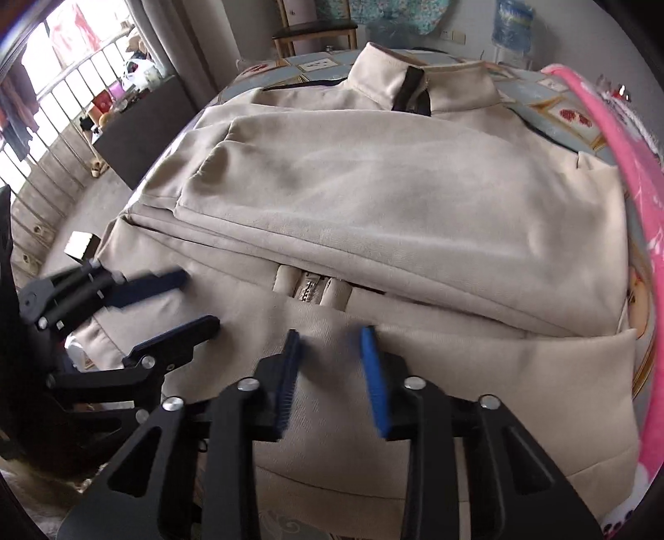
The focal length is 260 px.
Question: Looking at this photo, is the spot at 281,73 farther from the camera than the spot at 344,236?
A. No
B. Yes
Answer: B

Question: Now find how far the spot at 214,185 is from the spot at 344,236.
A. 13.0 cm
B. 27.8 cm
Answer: A

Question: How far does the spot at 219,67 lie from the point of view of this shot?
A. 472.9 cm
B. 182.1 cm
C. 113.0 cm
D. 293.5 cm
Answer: C

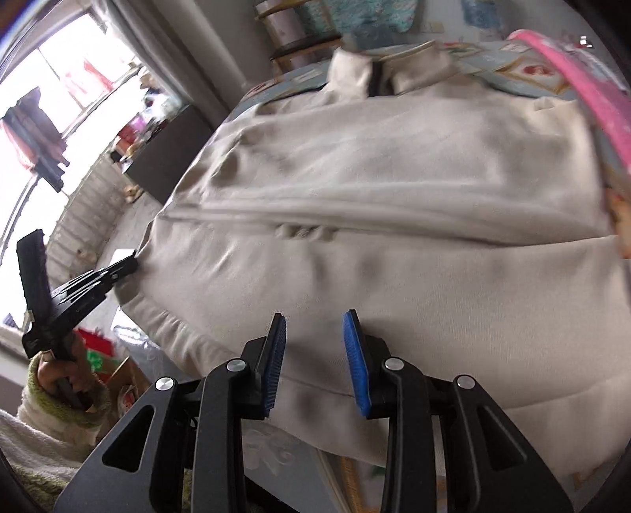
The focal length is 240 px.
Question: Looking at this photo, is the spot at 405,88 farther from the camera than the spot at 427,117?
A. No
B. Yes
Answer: B

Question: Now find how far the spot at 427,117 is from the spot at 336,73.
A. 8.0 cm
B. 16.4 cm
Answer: B

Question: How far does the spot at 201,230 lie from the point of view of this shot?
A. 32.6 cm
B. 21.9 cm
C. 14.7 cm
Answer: B

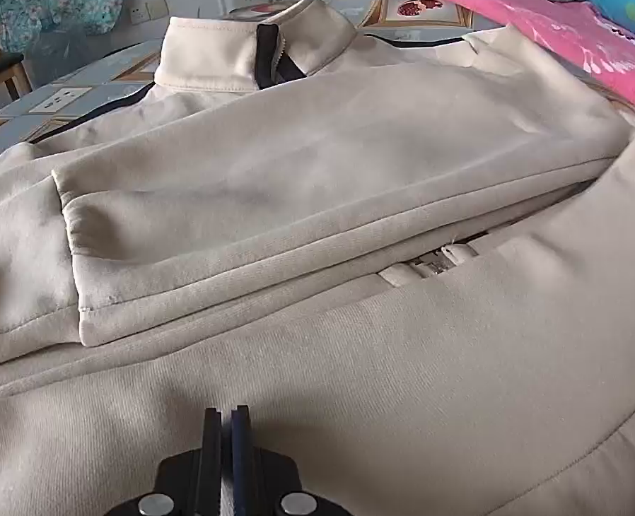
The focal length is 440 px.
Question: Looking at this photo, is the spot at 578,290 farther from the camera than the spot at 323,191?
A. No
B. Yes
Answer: A

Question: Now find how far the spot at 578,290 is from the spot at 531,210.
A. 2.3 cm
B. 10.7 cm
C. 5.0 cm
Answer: C

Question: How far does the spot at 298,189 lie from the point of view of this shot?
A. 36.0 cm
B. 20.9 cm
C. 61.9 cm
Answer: B

